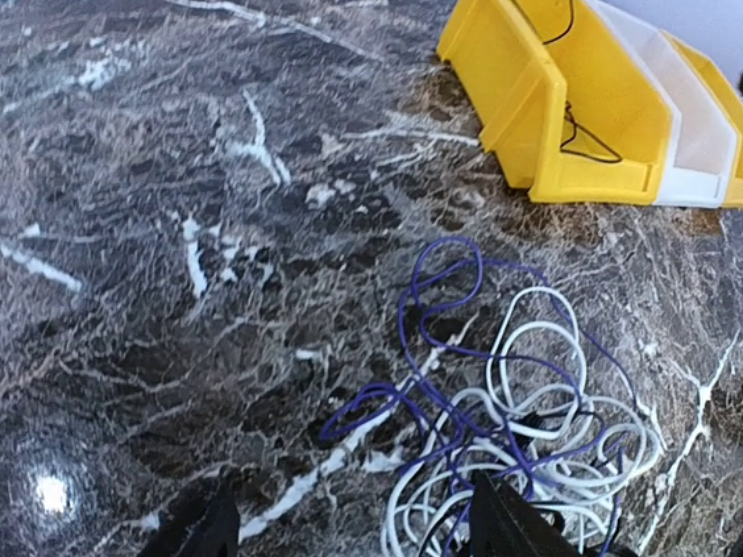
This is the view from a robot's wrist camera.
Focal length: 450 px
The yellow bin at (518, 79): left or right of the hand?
right
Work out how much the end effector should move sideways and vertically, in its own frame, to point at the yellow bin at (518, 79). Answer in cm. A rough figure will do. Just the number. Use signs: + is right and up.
[9, 9]
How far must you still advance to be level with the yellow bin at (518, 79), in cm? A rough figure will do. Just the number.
19
